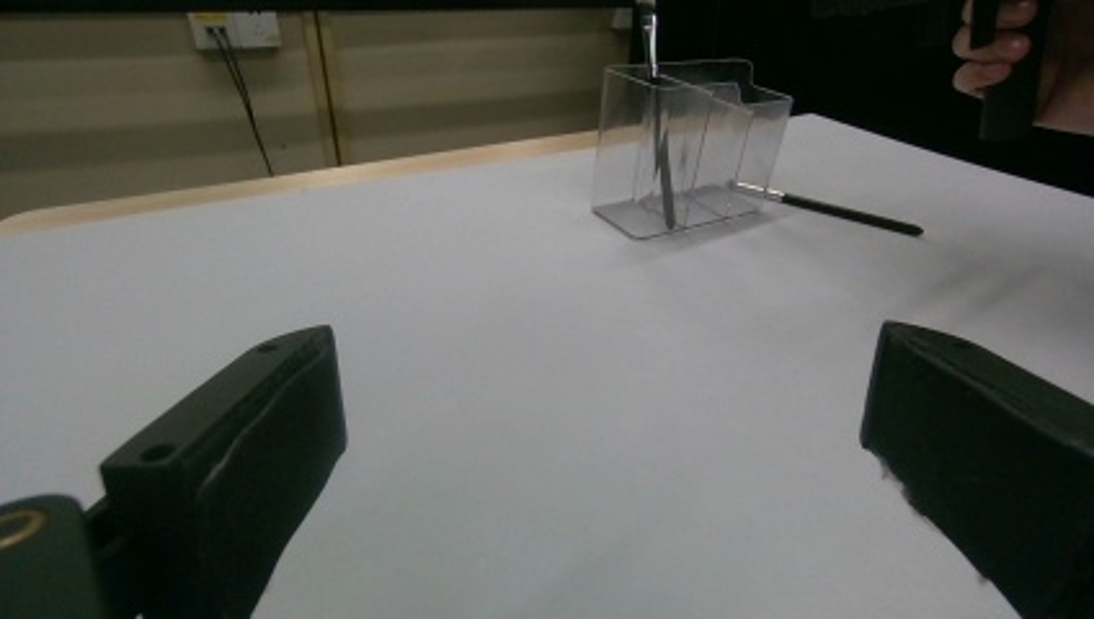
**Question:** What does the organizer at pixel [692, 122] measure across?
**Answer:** 13.0 cm

